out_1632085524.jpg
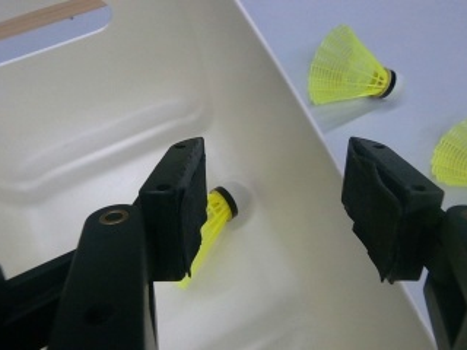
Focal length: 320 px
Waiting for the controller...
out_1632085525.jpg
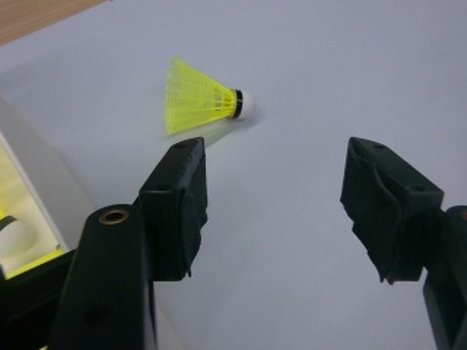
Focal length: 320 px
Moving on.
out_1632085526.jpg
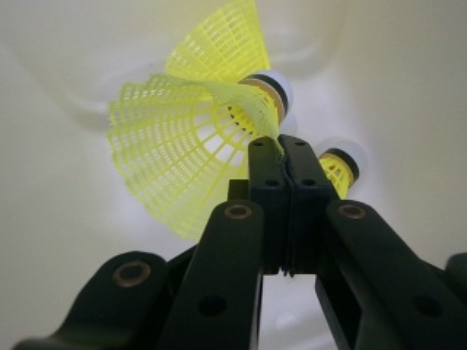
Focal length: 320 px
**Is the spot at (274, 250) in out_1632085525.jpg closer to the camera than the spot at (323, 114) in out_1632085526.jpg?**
No

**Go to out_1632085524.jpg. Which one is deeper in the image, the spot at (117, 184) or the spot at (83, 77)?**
The spot at (117, 184)

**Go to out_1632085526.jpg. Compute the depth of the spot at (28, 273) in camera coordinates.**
7.7 in

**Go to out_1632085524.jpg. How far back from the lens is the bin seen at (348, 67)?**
9.6 in

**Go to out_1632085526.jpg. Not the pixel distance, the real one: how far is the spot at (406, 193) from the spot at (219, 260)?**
7.5 in

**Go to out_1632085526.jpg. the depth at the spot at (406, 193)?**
8.3 in

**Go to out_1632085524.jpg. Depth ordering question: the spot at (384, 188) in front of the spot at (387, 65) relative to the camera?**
Yes

